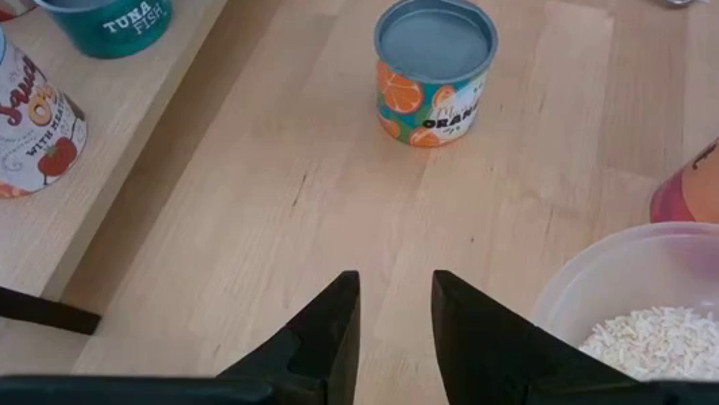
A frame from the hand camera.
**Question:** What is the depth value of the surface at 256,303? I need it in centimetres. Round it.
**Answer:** 23 cm

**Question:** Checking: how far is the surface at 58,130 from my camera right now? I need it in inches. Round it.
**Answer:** 8 in

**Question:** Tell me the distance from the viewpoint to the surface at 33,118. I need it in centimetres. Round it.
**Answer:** 19 cm

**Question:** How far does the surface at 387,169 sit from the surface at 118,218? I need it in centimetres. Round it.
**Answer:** 16 cm

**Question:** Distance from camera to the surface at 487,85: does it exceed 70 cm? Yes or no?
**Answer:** no

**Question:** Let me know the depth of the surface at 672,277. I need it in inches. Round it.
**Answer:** 8 in

